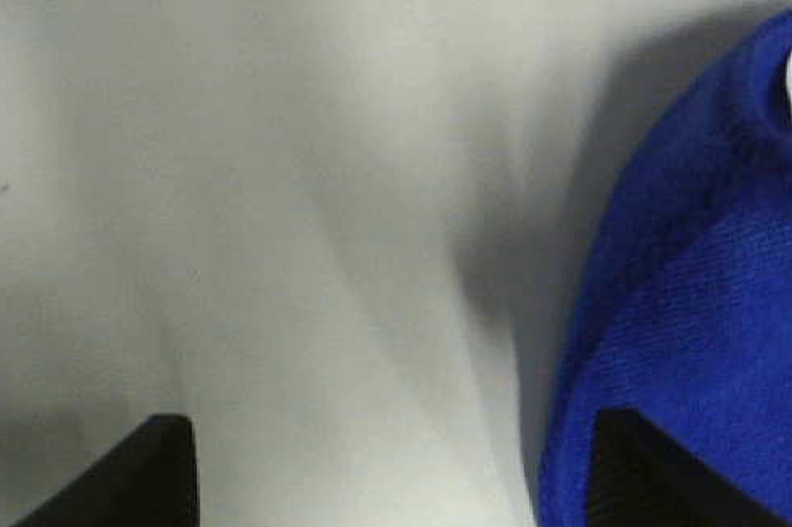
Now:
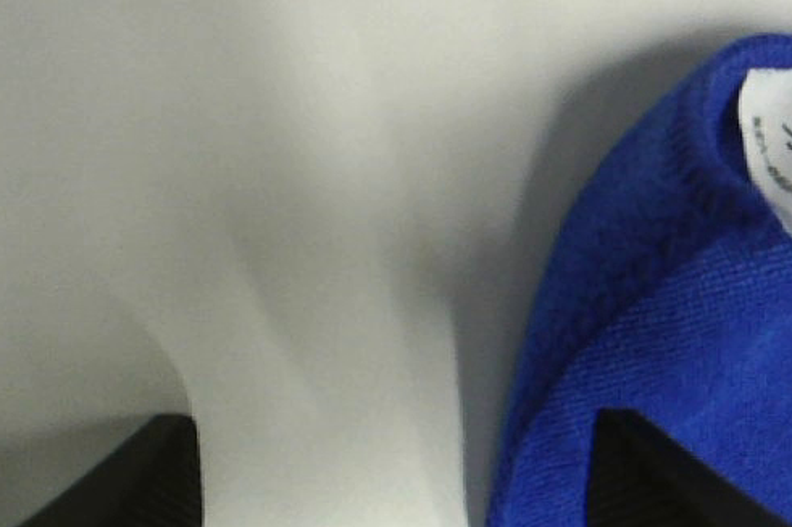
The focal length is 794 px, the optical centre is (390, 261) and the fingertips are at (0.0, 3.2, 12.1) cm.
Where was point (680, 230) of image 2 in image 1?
[724, 182]
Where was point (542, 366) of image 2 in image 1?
[595, 315]
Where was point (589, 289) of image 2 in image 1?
[639, 241]
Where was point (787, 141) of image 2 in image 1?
out of view
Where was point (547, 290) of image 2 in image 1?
[601, 246]
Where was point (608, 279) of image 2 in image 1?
[657, 230]
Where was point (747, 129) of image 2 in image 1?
out of view
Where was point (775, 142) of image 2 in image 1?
out of view
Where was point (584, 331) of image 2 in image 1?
[635, 281]
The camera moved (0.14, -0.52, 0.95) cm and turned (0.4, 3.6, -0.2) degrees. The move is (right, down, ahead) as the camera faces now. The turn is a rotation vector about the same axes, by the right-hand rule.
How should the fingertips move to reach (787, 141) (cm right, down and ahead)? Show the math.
In image 1: out of view, so can't triangulate
Depth ≈ 13.5 cm
Right of the camera = (x - centre x) * depth / focal length = (787 - 390) * 13.5 / 794 = 6.8 cm
Down from the camera = (y - centre y) * depth / focal length = (141 - 261) * 13.5 / 794 = -2.0 cm
From the fingertips = (right, down, depth) - fingertips = (6.8, -2.0, 13.5) - (0.0, 3.2, 12.1) = (6.8, -5.2, 1.4) cm
Between the fingers? no
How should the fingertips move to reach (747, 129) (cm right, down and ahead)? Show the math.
In image 1: out of view, so can't triangulate
Depth ≈ 13.3 cm
Right of the camera = (x - centre x) * depth / focal length = (747 - 390) * 13.3 / 794 = 6.0 cm
Down from the camera = (y - centre y) * depth / focal length = (129 - 261) * 13.3 / 794 = -2.2 cm
From the fingertips = (right, down, depth) - fingertips = (6.0, -2.2, 13.3) - (0.0, 3.2, 12.1) = (6.0, -5.4, 1.2) cm
Between the fingers? no
